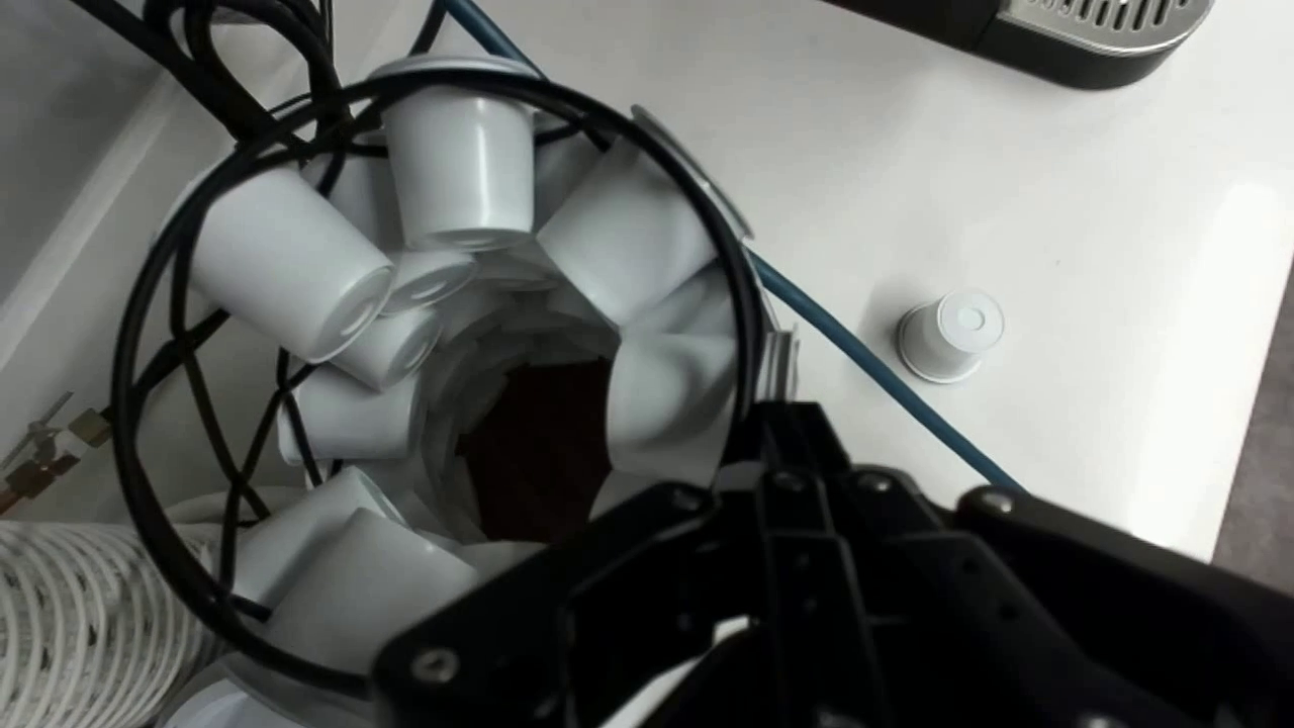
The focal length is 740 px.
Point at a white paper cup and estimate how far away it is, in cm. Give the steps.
Location: (460, 132)
Endpoints: (392, 167), (533, 167)
Size in the image = 533 - 392 = 141 px
True size ~ 3.6 cm
Depth = focal length * true size / size in the image = 740 * 3.6 / 141 = 18.9 cm
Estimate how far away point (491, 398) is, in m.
0.383
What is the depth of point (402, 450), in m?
0.279
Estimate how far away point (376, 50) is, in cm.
50.8
